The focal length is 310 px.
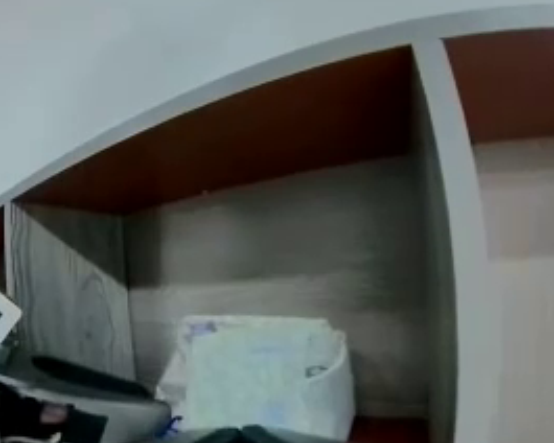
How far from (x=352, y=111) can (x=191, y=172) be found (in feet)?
0.397

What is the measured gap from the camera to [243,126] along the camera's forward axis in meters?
0.168

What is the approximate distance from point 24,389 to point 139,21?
42.5 cm

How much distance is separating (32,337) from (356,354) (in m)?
0.269

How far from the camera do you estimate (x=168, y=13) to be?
34.0 cm

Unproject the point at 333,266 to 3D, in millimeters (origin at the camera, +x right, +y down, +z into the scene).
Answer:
(44, 34, 242)

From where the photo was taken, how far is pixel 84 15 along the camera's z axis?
16.27 inches

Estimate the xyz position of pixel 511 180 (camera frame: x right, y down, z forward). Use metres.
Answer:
(0.163, -0.032, 0.201)

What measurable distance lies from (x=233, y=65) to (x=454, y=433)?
1.054 feet

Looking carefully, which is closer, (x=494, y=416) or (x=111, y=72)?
(x=494, y=416)

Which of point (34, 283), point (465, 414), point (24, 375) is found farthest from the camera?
point (34, 283)

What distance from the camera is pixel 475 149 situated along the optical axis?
0.692ft

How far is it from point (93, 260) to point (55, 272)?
1.77 inches

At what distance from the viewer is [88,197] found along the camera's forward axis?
9.68 inches

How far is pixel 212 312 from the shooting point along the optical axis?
10.89 inches

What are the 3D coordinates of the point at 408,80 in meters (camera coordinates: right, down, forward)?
(0.059, -0.063, 0.135)

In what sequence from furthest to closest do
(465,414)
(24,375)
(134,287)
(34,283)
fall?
(134,287) → (34,283) → (24,375) → (465,414)

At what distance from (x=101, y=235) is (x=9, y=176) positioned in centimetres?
33.2

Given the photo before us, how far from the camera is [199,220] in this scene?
0.291 metres

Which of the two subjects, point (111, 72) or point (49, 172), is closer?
point (49, 172)

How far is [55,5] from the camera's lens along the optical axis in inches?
18.31

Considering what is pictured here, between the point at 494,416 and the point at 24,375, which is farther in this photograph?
the point at 494,416

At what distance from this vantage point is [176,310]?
0.292m
